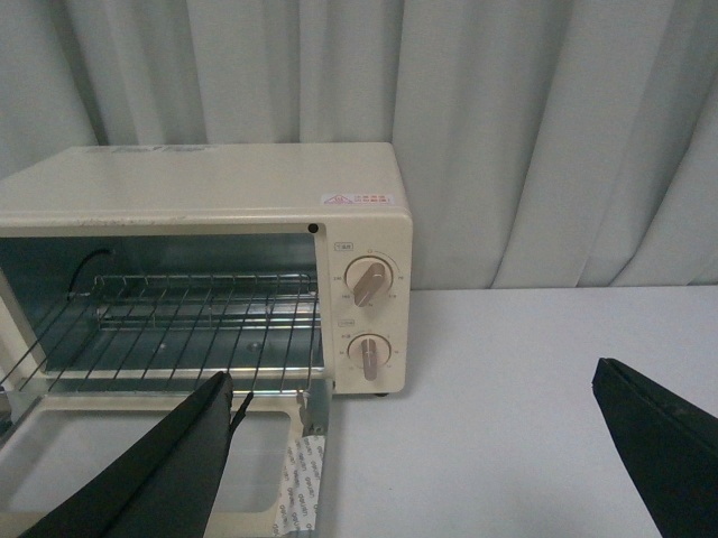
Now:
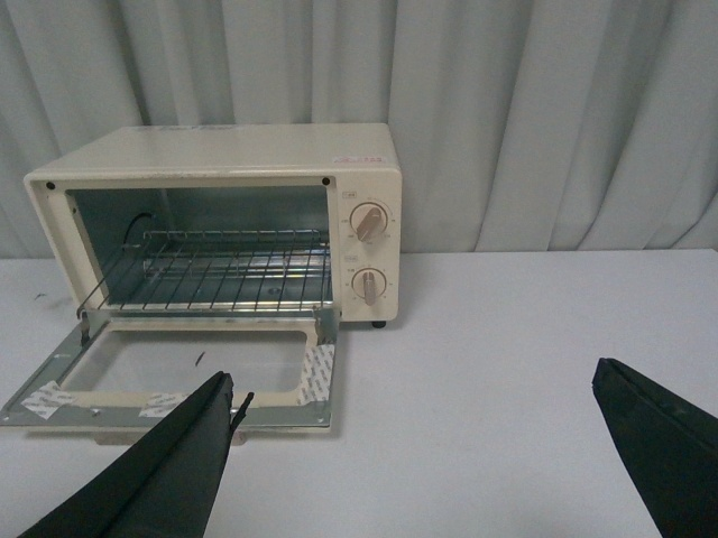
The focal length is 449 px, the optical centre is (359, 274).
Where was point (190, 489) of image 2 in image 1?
on the gripper
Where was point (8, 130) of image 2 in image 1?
out of view
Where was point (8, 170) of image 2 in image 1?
out of view
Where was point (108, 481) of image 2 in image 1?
on the gripper
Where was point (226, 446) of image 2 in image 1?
on the gripper
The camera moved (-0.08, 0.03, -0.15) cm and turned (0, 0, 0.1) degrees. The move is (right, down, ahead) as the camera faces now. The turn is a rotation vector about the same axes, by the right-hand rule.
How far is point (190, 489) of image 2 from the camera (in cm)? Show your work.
Same point in image 1: it moves with the camera, so can't triangulate
Estimated depth: about 8.0 cm
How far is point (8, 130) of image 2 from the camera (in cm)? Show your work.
Same point in image 1: out of view, so can't triangulate
Estimated depth: about 56.7 cm
